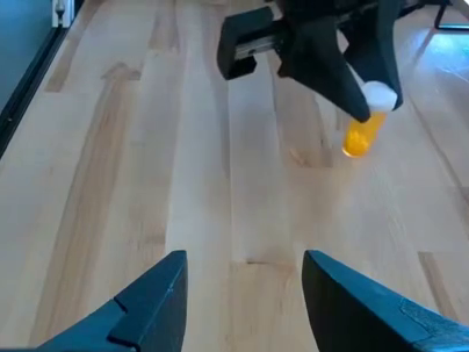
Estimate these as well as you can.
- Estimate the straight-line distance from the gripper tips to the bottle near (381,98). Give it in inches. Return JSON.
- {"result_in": 8.4}
